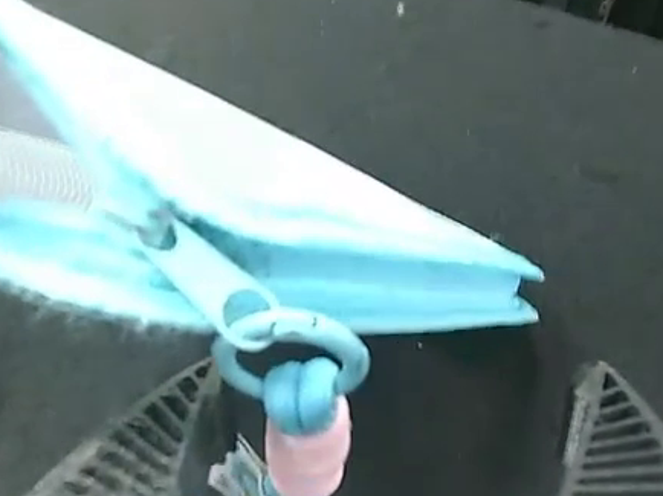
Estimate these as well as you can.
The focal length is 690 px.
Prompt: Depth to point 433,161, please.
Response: 12.8in

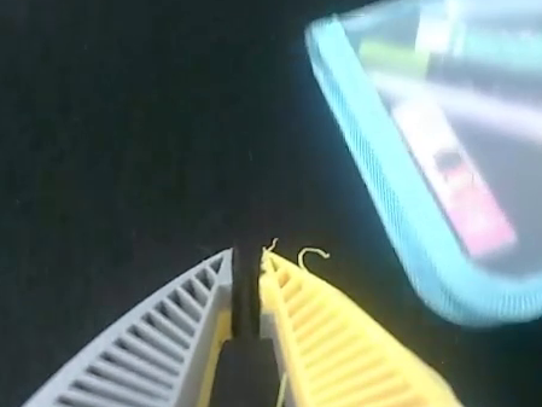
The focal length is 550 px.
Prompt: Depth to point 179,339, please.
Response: 4.1in

